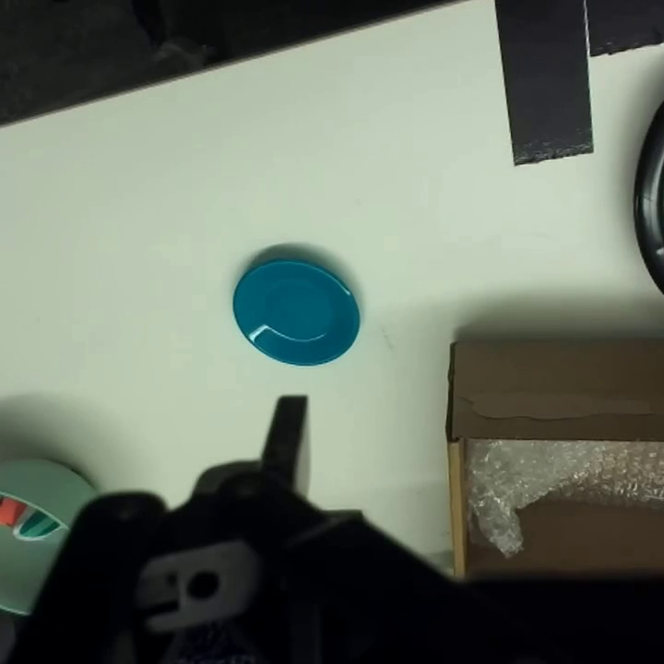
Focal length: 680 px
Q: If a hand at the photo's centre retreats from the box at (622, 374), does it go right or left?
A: left
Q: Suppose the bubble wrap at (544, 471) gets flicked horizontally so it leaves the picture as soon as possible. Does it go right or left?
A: right
